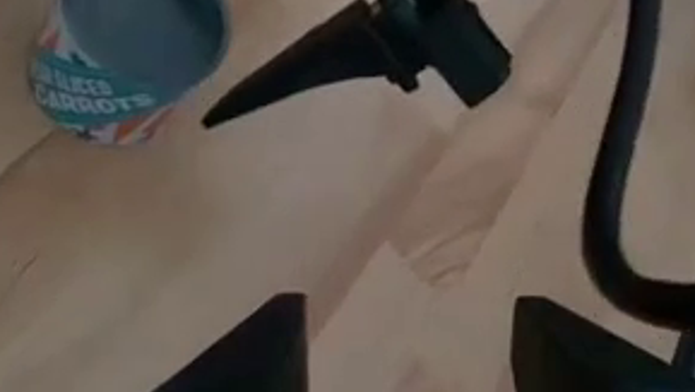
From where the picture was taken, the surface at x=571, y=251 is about 18.0 inches away.
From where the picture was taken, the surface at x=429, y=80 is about 17.1 inches away.
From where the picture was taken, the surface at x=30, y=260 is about 11.4 inches away.
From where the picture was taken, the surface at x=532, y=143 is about 18.4 inches away.
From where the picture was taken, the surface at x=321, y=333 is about 13.7 inches away.
